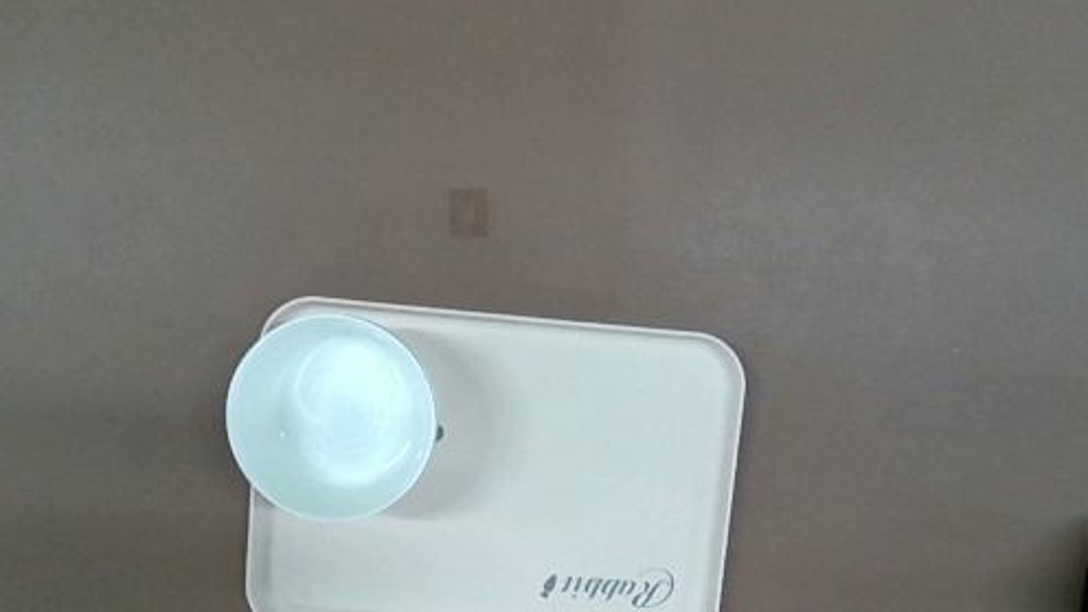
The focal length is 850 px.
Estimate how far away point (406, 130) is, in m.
0.528
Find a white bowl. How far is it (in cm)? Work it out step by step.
Pixel: (332, 411)
Edges: (227, 416), (435, 416)
Span in the image = 435 - 227 = 208 px
Actual span ≈ 11.8 cm
Distance = focal length · actual span / span in the image = 850 · 11.8 / 208 = 48.2 cm
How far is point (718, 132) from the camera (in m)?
0.535
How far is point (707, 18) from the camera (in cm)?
52.7
